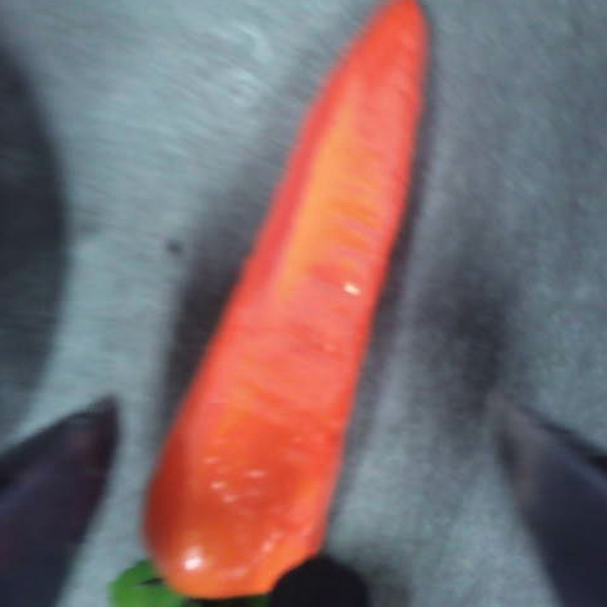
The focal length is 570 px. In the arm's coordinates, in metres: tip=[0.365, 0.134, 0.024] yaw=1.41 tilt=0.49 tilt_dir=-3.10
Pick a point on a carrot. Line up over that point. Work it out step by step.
Carrot: pixel (300, 338)
Spot straight below the gripper: (309, 410)
Error right in the image ≈ 0.001 m
Error up in the image ≈ 0.015 m
Image right, in the arm's axes = (cos(yaw), sin(yaw)) = (cos(1.41), sin(1.41)) = (0.160, 0.987)
Image up, in the arm's axes = (-sin(yaw), cos(yaw)) = (-0.987, 0.160)
Move = error right × image right + error up × image up = 0.001 × (0.160, 0.987) + 0.015 × (-0.987, 0.160) = (-0.015, 0.003) m
New position = tip + move = (0.365, 0.134) + (-0.015, 0.003) = (0.350, 0.137) m
Distance to move = √((-0.015)² + 0.003²) = 0.015 m
Lined up before moving (within 0.02 m)? 0.015 < 0.02, so yes
